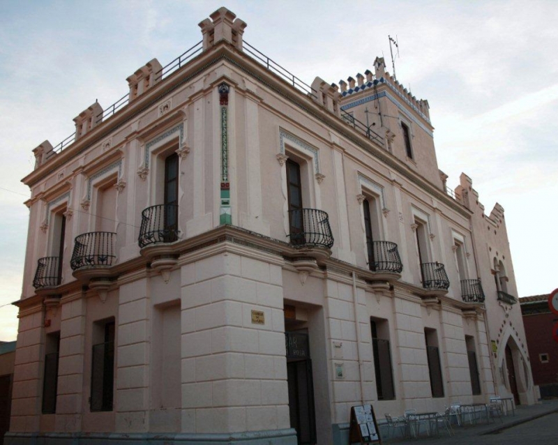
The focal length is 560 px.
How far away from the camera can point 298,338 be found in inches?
551

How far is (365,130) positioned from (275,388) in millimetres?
12203

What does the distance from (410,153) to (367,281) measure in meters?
8.70

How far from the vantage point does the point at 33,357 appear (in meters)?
16.9

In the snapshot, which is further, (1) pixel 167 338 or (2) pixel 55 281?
(2) pixel 55 281

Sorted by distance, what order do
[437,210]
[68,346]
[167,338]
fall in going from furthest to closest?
[437,210] → [68,346] → [167,338]

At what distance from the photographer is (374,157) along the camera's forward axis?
1897 centimetres

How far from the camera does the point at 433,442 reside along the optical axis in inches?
559

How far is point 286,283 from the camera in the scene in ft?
43.8

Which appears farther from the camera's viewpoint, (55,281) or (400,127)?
(400,127)

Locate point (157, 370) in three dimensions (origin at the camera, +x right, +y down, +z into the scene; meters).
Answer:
(-2.81, 3.40, 12.95)

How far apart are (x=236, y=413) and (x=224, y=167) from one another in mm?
5292

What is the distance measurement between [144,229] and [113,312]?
2.63m

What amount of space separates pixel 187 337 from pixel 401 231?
9.55m

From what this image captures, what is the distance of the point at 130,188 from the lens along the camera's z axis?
49.8 ft

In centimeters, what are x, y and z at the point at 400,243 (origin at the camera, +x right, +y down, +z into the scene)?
(408, 69, 1884)

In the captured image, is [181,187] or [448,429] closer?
[181,187]

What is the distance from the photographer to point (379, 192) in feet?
60.7

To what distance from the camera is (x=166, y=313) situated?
44.0 feet

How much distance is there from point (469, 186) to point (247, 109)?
17.1 metres

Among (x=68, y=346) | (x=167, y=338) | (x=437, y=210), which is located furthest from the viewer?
(x=437, y=210)

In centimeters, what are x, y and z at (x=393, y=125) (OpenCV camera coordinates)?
(458, -388, 2258)

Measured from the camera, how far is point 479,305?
2284 centimetres
